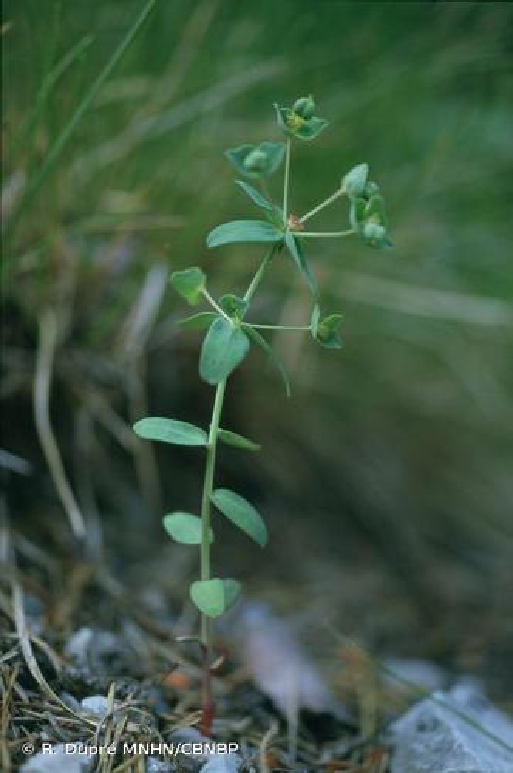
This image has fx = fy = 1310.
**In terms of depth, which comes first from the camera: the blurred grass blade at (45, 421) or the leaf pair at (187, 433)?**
The leaf pair.

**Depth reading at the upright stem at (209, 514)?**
24.6 cm.

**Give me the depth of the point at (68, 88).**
32.0 cm.

